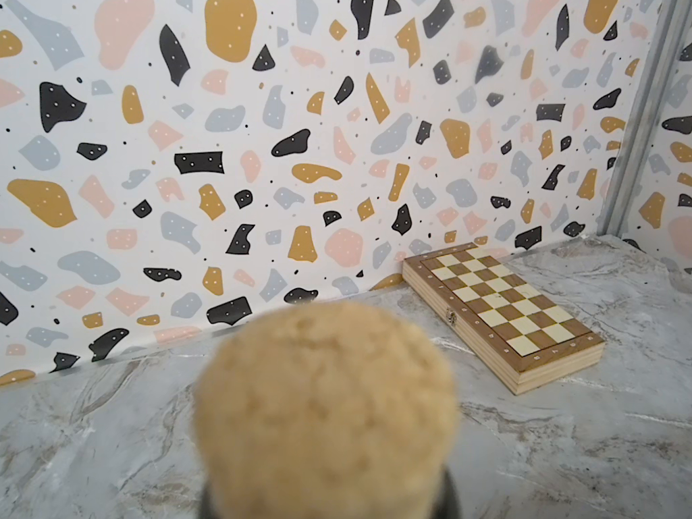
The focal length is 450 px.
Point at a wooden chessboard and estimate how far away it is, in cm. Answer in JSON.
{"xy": [529, 340], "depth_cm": 51.1}
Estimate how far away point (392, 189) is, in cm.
62.0
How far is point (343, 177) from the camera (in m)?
0.585
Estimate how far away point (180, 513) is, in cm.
38.0
